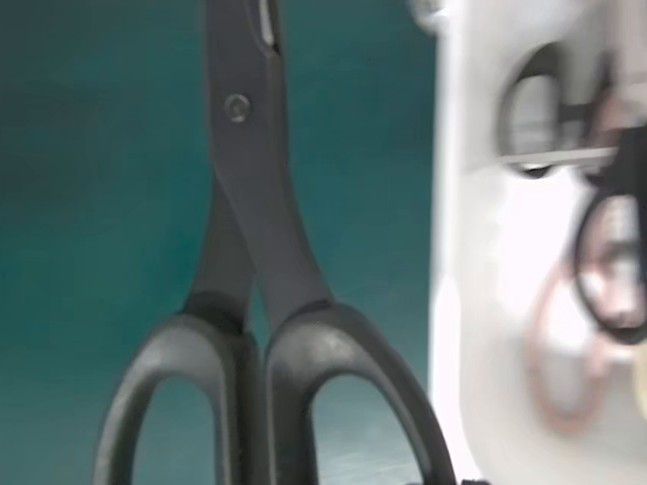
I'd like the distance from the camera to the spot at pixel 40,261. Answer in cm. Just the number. 33.2
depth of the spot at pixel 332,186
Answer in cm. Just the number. 25.3
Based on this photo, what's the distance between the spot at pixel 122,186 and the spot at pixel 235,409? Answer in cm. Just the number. 23.2
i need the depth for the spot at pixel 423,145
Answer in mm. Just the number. 233
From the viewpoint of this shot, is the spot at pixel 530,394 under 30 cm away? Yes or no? yes
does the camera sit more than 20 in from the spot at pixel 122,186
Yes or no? no
